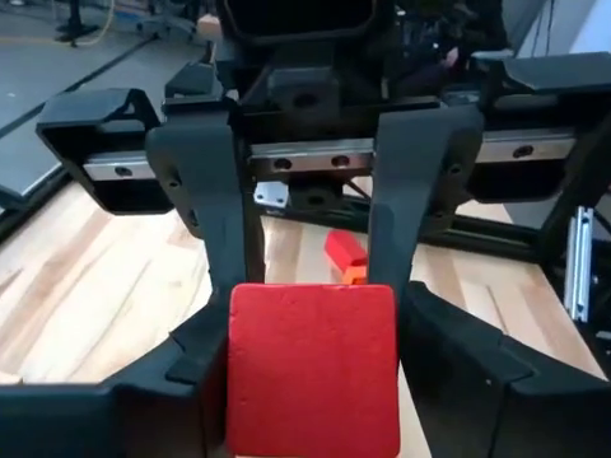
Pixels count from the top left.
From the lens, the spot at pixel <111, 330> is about 15.9 inches away.
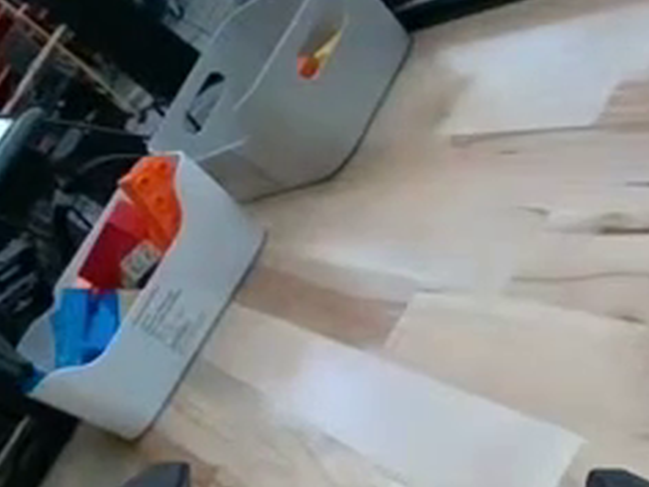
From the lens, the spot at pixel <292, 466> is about 16.7 inches away.
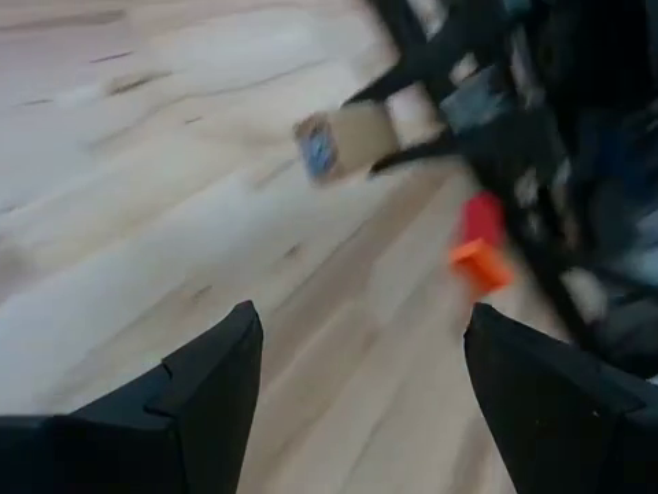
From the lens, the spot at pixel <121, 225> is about 10.0 inches away.
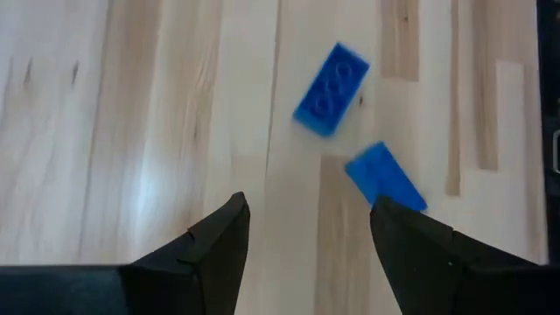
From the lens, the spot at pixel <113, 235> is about 7.4 inches away.
